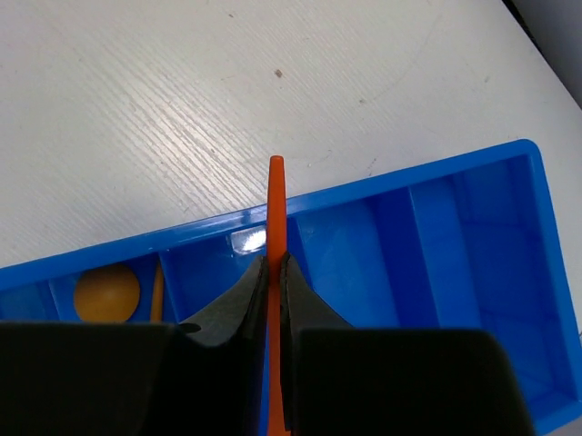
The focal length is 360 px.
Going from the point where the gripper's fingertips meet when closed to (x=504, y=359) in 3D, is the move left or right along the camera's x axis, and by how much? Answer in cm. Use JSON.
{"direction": "right", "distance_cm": 2.6}

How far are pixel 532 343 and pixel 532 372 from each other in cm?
2.5

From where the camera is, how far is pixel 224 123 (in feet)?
0.888

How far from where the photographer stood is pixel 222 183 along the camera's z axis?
270 mm

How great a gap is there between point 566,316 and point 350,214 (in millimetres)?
168

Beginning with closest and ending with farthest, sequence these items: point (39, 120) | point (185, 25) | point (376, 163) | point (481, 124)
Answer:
point (39, 120)
point (185, 25)
point (376, 163)
point (481, 124)

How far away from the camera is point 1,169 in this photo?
23.3 centimetres

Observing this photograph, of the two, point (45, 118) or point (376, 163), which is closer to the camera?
point (45, 118)

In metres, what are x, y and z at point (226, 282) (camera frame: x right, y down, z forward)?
(-0.048, 0.045, 0.267)

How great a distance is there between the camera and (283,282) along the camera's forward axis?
0.364ft

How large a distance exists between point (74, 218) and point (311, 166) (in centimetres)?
17.7

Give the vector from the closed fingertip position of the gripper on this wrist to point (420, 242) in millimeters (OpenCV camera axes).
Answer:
(95, -4, 95)

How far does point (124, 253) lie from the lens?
176mm

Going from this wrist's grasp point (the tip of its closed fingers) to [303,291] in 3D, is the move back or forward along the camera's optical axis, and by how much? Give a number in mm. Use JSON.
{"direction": "back", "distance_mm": 48}

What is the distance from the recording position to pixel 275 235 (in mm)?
138

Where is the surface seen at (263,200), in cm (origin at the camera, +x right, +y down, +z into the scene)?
(-2.2, -1.8, 27.8)

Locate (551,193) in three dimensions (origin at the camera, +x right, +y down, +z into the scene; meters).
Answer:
(0.259, -0.029, 0.350)

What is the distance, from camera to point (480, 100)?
1.082 ft

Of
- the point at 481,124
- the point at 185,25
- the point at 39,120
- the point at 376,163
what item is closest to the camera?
the point at 39,120

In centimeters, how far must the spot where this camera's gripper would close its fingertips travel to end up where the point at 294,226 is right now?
8.0

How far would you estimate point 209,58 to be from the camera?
0.880 ft

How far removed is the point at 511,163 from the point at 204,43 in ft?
0.795

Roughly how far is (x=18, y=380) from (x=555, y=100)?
453mm

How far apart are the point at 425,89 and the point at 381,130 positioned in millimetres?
59

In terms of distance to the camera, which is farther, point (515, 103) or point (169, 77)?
point (515, 103)

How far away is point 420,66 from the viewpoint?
1.029 ft

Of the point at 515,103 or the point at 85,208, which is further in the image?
the point at 515,103
